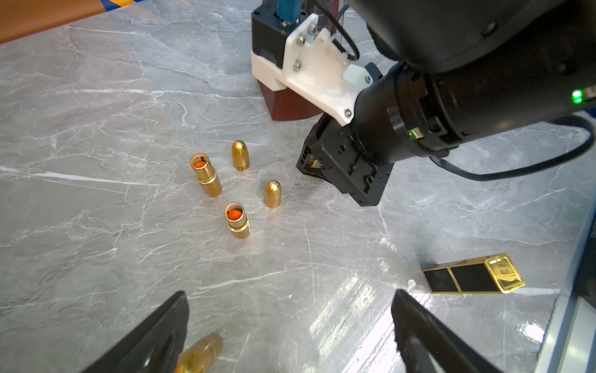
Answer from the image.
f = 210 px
In this image, the gold cap seen at (272, 200) sits on the gripper's left.
Along the tool axis, the gold cap seen at (272, 200) sits beyond the tool tip by 127mm.
